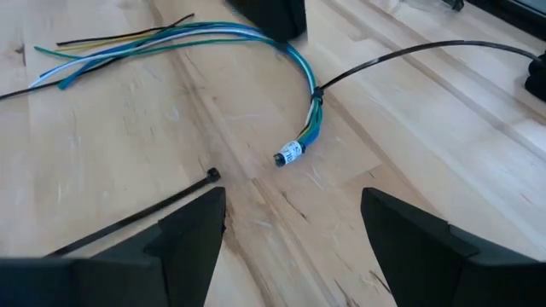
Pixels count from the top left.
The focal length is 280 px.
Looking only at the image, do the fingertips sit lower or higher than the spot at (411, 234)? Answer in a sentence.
The fingertips are higher in the image.
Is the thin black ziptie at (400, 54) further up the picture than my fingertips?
Yes.
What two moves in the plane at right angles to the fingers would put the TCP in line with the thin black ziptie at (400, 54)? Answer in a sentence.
You'd go 12.8 centimeters right and 5.0 centimeters up.
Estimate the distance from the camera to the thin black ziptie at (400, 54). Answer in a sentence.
Its depth is about 29.6 centimeters.
